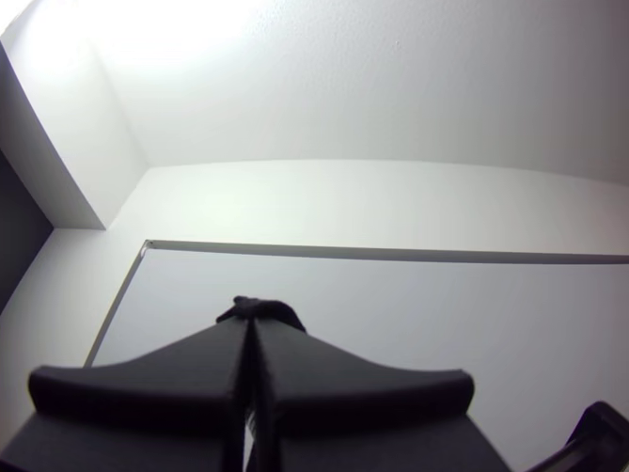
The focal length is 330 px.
Camera-to-spot at (174, 33) range?
[A] 774 millimetres
[B] 1483 millimetres
[A] 774 millimetres
Is the spot at (375, 300) farther from the camera than the spot at (369, 98)?
[A] Yes
[B] No
[B] No
What is the depth value of the spot at (480, 308)?
[A] 320 millimetres
[B] 1538 millimetres
[C] 702 millimetres
[C] 702 millimetres
Distance of the spot at (495, 112) from the lens?
[A] 354 millimetres
[B] 867 millimetres
[C] 554 millimetres
[B] 867 millimetres
400 millimetres: is the spot at (85, 79) farther than that from the camera?
[A] No
[B] Yes
[B] Yes
